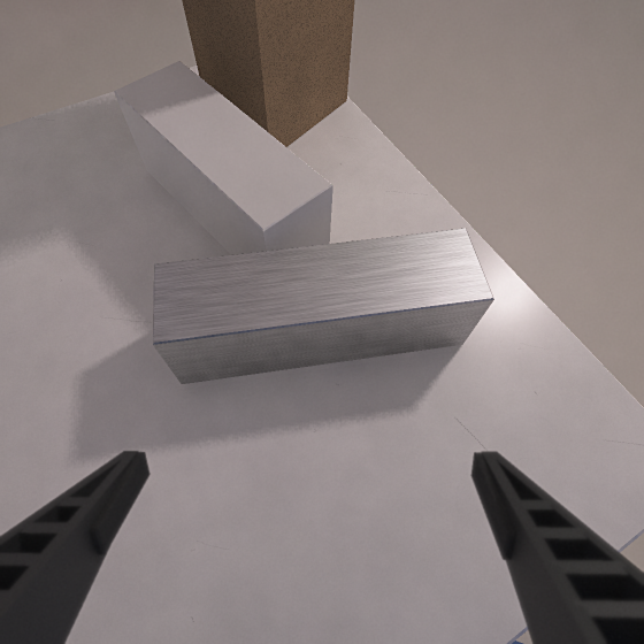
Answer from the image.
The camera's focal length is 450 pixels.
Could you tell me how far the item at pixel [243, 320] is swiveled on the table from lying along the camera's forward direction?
~78 deg

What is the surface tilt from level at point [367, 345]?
~90 deg

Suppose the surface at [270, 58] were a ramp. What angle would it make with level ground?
~90 deg

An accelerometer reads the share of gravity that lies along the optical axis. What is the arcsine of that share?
~62 deg

